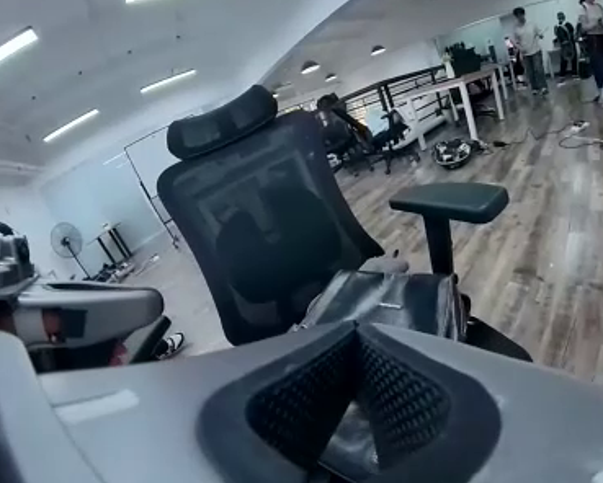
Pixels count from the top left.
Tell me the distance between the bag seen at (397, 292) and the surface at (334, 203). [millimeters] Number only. 353
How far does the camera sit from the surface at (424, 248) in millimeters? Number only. 1248
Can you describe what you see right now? I see a black mesh office chair with a dark bag on its seat in a bright, open office, with desks, more chairs and a few people in the background.
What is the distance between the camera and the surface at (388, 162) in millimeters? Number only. 2567
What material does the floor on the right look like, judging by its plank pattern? Wood
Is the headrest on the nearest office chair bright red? No, it's black.
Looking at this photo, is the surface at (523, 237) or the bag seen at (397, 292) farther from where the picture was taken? surface at (523, 237)
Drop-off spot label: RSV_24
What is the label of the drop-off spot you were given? The drop-off spot label is RSV_24.
